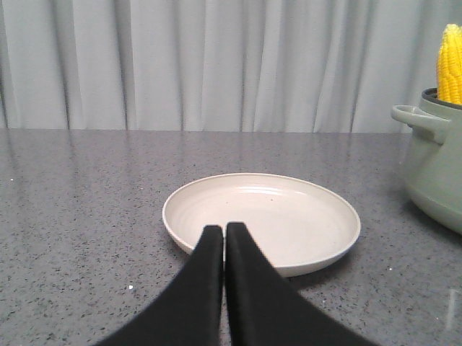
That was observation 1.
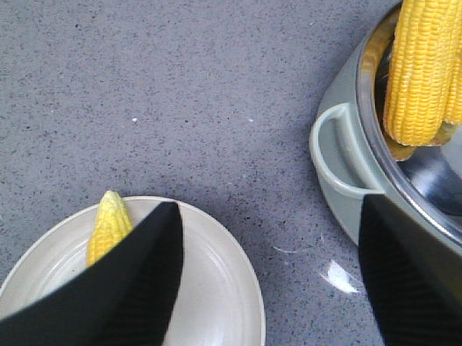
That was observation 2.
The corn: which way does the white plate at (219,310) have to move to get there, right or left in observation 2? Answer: right
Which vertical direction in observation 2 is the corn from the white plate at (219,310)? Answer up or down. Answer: up
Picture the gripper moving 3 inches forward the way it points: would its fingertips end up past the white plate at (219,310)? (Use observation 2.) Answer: no
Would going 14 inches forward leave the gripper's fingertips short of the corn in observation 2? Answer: no
